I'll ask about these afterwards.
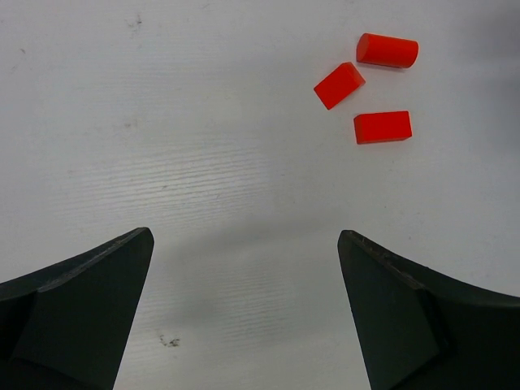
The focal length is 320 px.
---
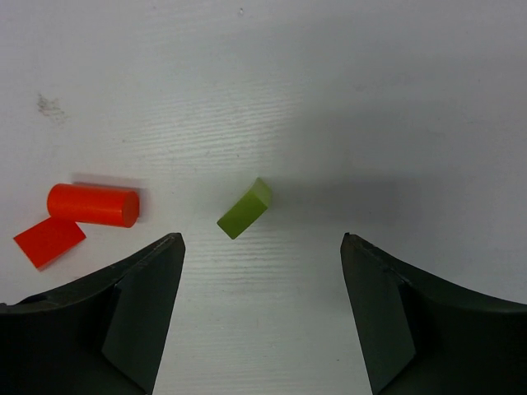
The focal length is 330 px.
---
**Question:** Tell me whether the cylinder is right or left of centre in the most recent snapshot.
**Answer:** left

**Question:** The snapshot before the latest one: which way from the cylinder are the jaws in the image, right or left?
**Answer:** left

